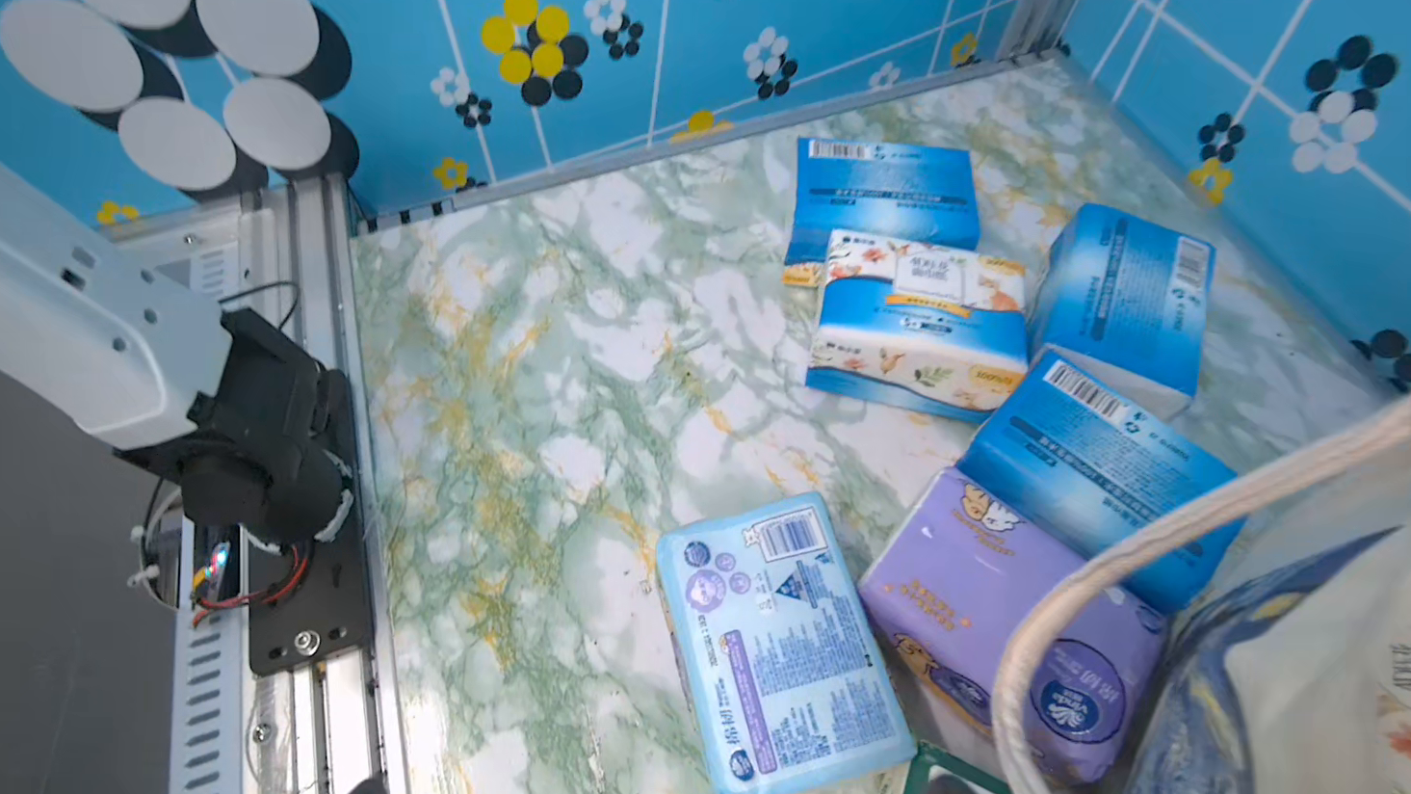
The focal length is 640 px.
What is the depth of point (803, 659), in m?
0.338
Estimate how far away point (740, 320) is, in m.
0.515
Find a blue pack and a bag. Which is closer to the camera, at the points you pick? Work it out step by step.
Blue pack: pixel (782, 668), depth ≈ 33.6 cm
Bag: pixel (1372, 560), depth ≈ 18.2 cm
Compare the depths: 18.2 < 33.6
Closer to the camera: bag
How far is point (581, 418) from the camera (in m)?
0.473
